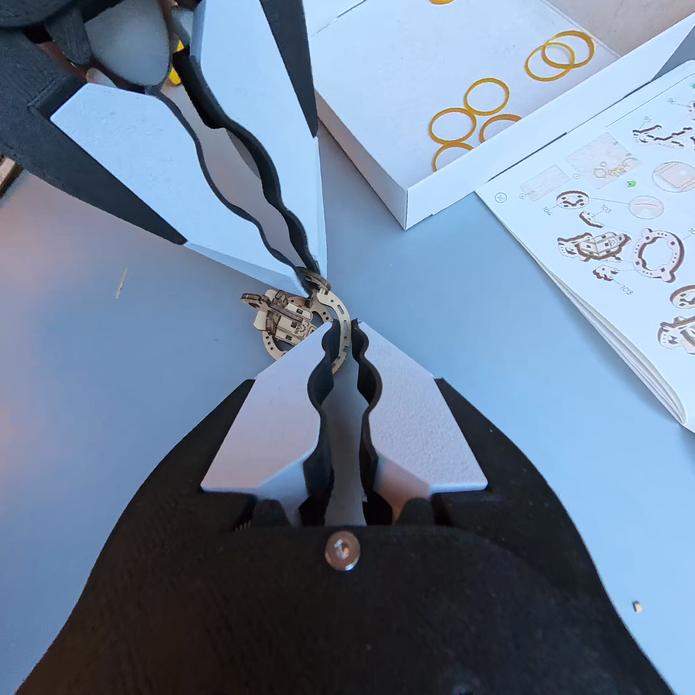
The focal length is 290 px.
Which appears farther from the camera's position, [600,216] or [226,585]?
[600,216]

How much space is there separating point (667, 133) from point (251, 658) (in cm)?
27.5

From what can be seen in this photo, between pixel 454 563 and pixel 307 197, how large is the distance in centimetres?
12.3

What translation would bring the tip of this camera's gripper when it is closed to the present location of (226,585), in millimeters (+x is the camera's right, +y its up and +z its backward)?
(-18, -51, 107)

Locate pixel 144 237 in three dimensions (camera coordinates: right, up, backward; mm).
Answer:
(-142, 77, -205)

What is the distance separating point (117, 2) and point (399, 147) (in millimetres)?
152

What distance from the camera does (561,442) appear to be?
0.138 metres

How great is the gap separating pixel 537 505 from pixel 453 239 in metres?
0.146

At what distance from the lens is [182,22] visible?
0.085m

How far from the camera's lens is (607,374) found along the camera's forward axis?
5.57 inches

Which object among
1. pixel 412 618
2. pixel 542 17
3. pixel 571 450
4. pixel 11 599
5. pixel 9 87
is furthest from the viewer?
pixel 542 17

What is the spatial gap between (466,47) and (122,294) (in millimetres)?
286

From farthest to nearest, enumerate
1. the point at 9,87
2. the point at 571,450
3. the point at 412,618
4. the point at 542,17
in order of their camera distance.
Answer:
the point at 542,17 > the point at 571,450 > the point at 9,87 > the point at 412,618

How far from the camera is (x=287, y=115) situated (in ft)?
0.323

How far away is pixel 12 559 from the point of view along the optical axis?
167mm

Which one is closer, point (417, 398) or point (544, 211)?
point (417, 398)

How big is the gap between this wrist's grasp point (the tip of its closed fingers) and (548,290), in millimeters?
109

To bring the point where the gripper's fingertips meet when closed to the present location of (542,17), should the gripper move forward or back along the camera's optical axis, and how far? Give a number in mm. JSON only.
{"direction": "forward", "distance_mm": 38}

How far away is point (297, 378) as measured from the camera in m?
0.095

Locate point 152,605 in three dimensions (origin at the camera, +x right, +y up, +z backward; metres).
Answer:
(-0.030, -0.039, -0.044)

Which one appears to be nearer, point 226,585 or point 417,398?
point 226,585

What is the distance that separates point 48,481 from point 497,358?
0.883 feet

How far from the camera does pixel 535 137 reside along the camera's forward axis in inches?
6.26

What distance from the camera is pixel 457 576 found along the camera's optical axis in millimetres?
47

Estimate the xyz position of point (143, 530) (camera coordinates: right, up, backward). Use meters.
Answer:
(-0.040, -0.036, -0.056)

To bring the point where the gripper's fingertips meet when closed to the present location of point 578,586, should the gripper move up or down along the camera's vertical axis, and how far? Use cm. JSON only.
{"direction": "down", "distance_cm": 5.3}

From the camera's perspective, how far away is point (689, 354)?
0.420 feet
